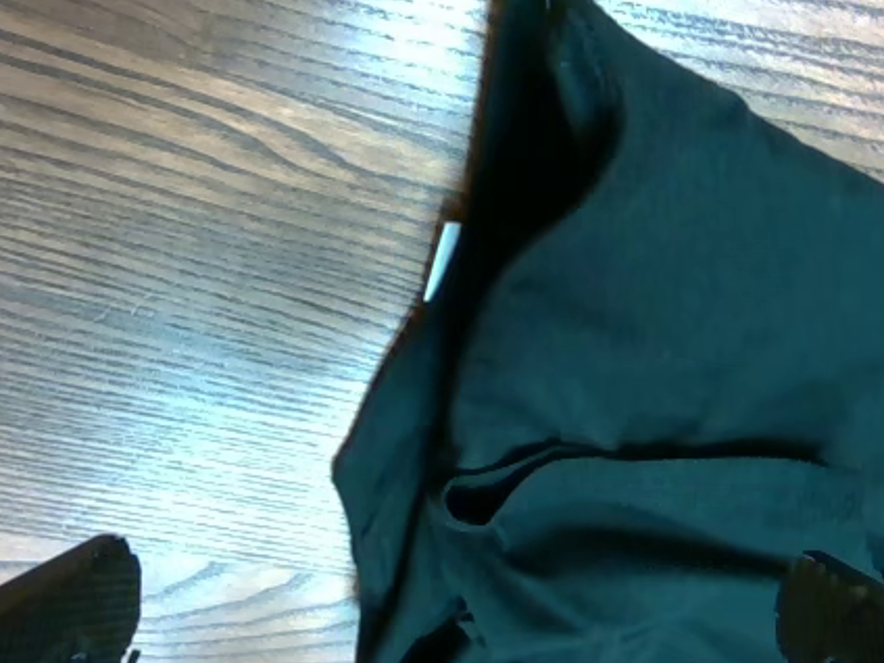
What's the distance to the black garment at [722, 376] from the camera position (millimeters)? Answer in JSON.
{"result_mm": 235}
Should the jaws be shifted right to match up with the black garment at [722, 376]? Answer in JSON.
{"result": true}
